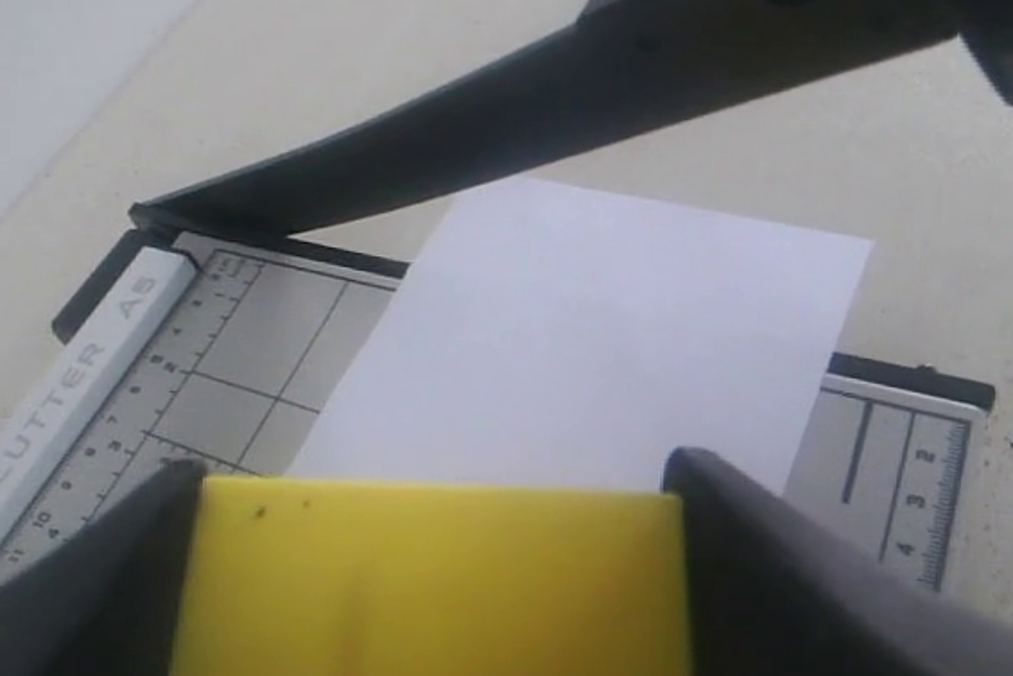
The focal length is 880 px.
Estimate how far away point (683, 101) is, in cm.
15.1
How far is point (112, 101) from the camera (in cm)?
40.6
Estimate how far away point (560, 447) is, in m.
0.198
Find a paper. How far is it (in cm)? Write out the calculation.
Pixel: (574, 334)
Edges: (378, 326), (833, 345)
Size in the image = √((833 − 378)² + (345 − 326)²) = 455 px
Real size ≈ 10.9 cm
Distance from the camera = focal length × real size ÷ size in the image = 880 × 10.9 ÷ 455 = 21.1 cm
